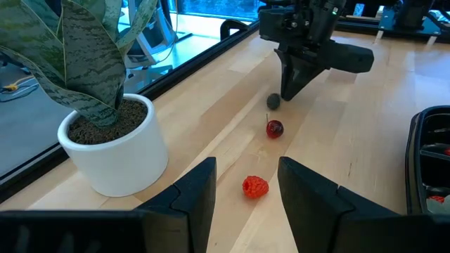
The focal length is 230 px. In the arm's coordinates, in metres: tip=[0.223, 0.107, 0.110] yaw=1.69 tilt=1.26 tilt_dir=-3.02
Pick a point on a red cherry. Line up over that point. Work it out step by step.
Red cherry: pixel (273, 129)
Spot straight below the gripper: below the picture
Offset right in the picture ~ 0.048 m
Offset up in the picture ~ 0.158 m
Picture right, in the arm's axes = (cos(yaw), sin(yaw)) = (cos(1.69), sin(1.69)) = (-0.119, 0.993)
Picture up, in the arm's axes = (-sin(yaw), cos(yaw)) = (-0.993, -0.119)
Move = offset right * picture right + offset up * picture up = 0.048 * (-0.119, 0.993) + 0.158 * (-0.993, -0.119) = (-0.163, 0.029) m
Target = tip + move = (0.223, 0.107) + (-0.163, 0.029) = (0.060, 0.136) m
Length of the move = sqrt((-0.163)**2 + 0.029**2) = 0.166 m
Lined up already (within 0.02 m)? 0.166 >= 0.02, so no
